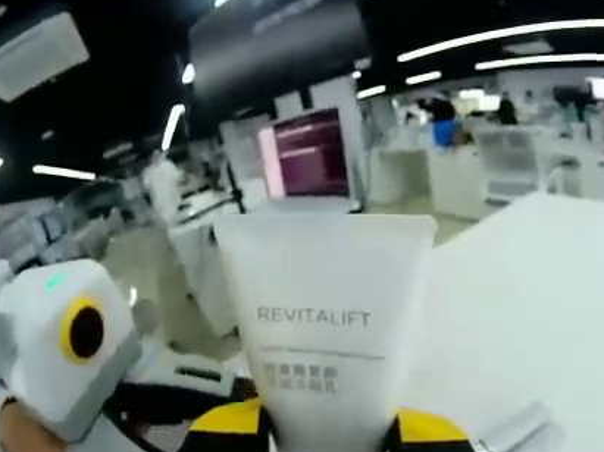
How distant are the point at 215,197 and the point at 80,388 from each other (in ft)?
4.816

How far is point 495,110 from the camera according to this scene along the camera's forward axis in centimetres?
403.4

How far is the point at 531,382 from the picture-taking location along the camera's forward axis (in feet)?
0.858

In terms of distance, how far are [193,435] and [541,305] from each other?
1.704ft

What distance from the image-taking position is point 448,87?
4.385m

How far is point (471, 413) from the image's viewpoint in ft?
0.857

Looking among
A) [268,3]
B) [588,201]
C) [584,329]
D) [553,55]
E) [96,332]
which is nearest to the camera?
[96,332]

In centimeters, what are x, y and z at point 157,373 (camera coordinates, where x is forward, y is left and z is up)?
(13.9, 7.8, -7.5)

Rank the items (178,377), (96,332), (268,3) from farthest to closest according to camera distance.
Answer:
(268,3), (178,377), (96,332)

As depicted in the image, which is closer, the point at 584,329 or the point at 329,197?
the point at 584,329

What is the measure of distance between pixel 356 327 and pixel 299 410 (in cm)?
3.4

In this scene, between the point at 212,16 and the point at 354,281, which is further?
the point at 212,16

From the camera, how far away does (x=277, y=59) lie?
0.634 m

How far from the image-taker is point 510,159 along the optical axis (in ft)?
5.209

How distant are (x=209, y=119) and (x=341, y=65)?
1.571ft

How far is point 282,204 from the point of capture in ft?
2.758

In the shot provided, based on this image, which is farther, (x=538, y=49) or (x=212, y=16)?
(x=538, y=49)

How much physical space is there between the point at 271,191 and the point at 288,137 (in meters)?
0.189

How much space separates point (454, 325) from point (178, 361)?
40.9cm

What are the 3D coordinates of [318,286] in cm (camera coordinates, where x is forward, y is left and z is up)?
(7.6, -0.4, -1.5)

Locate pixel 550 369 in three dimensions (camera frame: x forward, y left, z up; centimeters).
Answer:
(26.5, -30.7, -17.0)

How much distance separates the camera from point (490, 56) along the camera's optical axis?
12.286ft

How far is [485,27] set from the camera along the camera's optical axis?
3.389 meters
